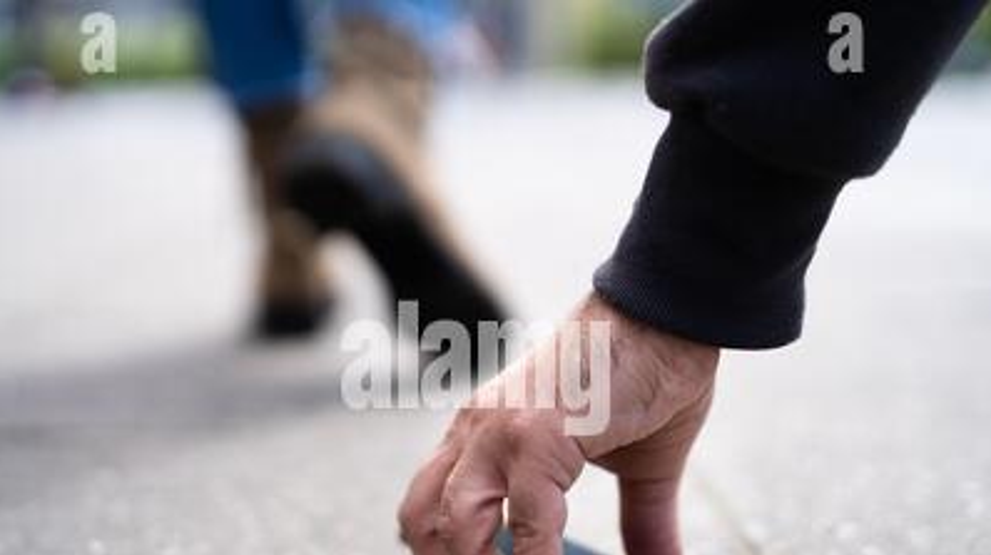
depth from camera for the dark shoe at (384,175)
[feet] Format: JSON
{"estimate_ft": 5.4}
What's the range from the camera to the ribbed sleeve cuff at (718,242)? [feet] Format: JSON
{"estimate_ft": 3.2}
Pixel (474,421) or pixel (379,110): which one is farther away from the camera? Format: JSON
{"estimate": "pixel (379,110)"}
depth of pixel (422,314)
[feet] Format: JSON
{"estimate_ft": 5.6}
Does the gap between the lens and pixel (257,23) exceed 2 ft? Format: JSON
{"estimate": true}
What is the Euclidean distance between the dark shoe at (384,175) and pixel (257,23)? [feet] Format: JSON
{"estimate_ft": 0.9}
